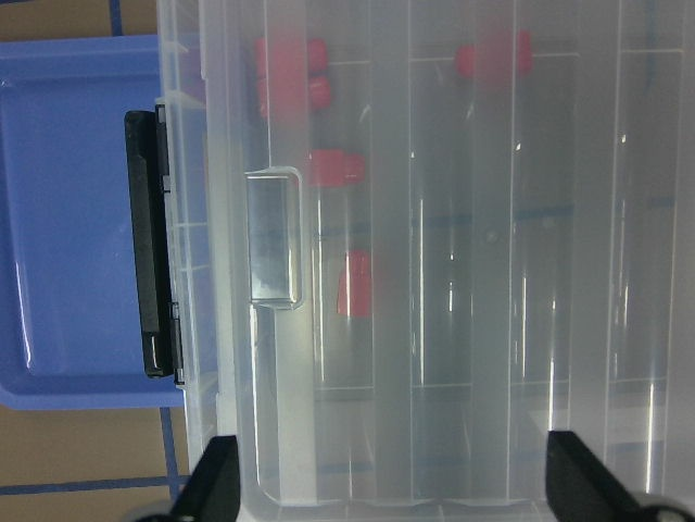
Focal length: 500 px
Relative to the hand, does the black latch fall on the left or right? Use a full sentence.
In the photo, the black latch is found to the left of the gripper.
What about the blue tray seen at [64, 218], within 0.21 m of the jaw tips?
nope
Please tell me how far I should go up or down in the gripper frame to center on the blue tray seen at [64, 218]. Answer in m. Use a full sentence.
The up/down offset of the blue tray seen at [64, 218] from the tool axis, in the gripper's own frame, is 0.064 m up.
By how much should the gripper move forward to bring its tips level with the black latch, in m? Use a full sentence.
The forward distance from the fingertips along the tool axis to the black latch is 0.171 m.
